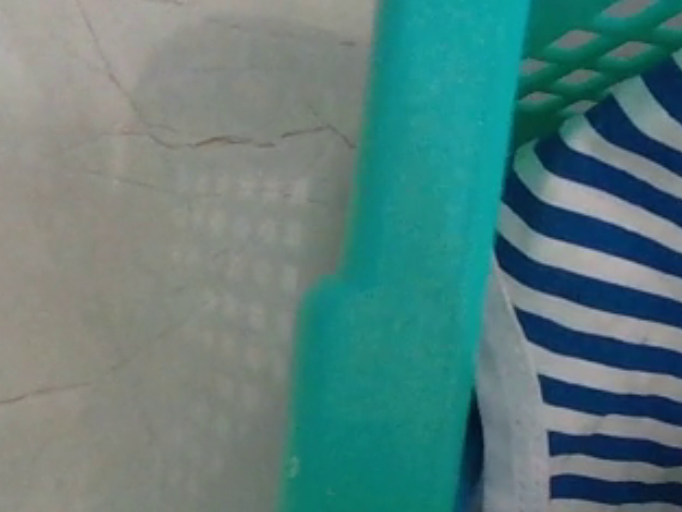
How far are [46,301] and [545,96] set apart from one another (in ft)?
0.338

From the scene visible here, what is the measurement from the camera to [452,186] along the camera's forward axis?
2.95 inches

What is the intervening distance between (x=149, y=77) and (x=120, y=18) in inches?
0.46

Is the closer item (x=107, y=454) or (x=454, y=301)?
(x=454, y=301)

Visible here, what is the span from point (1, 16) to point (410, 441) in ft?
0.399

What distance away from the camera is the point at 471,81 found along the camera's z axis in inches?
2.96

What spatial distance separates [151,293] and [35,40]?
5.2 centimetres

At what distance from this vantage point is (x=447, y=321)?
75mm

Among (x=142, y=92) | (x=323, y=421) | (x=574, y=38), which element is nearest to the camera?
(x=323, y=421)

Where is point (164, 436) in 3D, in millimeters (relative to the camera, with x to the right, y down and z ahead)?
(-36, 37, 172)

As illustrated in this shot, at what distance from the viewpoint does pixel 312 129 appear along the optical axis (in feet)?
0.582

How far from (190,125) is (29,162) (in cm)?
3.1

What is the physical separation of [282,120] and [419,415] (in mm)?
110

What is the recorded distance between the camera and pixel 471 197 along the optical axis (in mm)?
75

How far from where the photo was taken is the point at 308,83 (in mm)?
176

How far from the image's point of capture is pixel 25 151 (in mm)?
159

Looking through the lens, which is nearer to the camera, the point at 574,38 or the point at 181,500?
the point at 574,38

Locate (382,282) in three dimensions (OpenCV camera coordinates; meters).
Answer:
(0.004, 0.002, 0.074)

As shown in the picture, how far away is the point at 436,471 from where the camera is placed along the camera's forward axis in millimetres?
75

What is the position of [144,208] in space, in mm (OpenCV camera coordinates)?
(-38, -9, 167)

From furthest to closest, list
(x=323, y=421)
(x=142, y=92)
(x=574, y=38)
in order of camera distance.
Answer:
(x=142, y=92) > (x=574, y=38) > (x=323, y=421)

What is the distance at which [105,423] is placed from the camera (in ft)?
0.551

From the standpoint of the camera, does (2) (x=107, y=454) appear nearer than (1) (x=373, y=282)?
No
